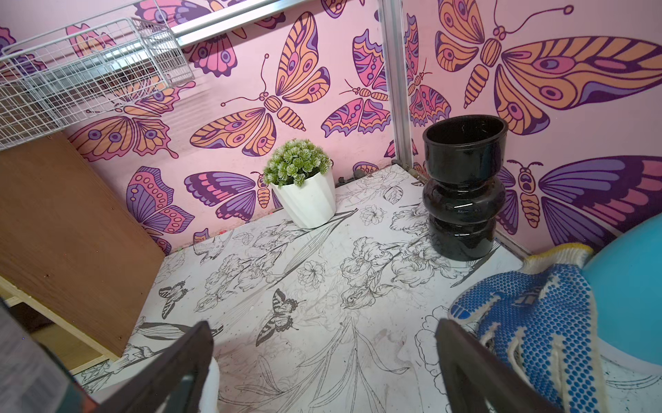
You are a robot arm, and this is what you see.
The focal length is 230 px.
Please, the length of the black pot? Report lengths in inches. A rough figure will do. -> 8 in.
